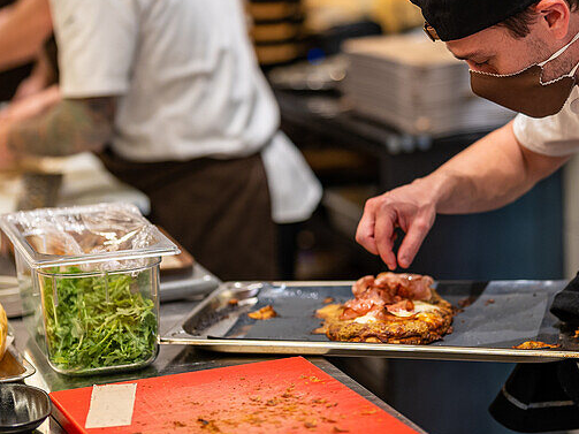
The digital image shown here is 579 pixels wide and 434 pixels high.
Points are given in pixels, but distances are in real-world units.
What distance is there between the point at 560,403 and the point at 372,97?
210 cm

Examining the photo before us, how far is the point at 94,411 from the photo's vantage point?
1749 millimetres

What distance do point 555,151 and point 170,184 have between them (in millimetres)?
1542

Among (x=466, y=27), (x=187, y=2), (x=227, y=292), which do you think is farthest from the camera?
(x=187, y=2)

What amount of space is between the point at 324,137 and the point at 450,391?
1.17 metres

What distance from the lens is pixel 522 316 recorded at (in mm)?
2042

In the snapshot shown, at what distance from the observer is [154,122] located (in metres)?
3.50

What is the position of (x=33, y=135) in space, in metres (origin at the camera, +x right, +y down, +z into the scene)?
(-0.66, -0.21, 3.38)

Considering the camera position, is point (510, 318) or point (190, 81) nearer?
point (510, 318)

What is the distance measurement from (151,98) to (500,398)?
5.63 ft

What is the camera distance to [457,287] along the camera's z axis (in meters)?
2.22

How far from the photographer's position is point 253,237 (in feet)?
12.1

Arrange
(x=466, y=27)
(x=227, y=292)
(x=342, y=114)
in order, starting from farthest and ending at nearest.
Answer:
(x=342, y=114)
(x=227, y=292)
(x=466, y=27)

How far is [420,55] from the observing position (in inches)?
151

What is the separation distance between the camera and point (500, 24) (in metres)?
1.80

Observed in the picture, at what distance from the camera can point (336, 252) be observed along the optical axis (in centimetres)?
452

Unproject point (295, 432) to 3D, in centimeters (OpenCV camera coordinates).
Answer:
(1, 27, 163)

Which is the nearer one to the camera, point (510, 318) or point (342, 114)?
point (510, 318)

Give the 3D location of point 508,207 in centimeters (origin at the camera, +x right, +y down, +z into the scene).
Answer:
(62, -3, 363)

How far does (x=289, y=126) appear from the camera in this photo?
475 cm

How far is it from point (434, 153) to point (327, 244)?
3.05 ft

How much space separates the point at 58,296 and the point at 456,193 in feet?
2.50

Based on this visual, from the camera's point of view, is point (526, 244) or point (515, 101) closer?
point (515, 101)
